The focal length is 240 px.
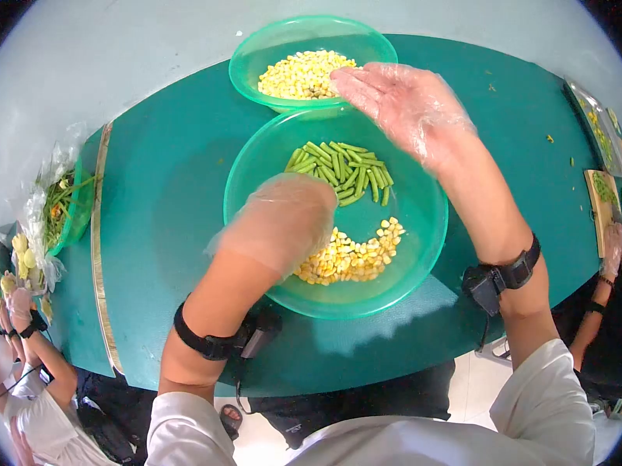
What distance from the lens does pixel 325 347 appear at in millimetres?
276

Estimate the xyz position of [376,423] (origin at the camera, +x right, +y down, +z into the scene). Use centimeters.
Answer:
(12.1, 33.8, 31.3)

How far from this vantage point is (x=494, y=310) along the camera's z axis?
0.704ft

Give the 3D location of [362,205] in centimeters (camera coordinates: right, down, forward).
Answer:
(6.7, -3.6, 30.5)

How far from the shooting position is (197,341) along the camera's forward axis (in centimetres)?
19.4

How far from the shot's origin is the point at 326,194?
22.0cm

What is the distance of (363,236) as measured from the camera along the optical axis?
299 millimetres

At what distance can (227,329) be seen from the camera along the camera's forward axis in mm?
193

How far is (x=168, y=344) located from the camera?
20.4 centimetres

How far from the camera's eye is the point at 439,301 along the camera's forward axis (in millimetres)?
282

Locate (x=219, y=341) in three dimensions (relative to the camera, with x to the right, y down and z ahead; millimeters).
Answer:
(-88, 103, 199)

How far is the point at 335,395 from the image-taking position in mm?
353
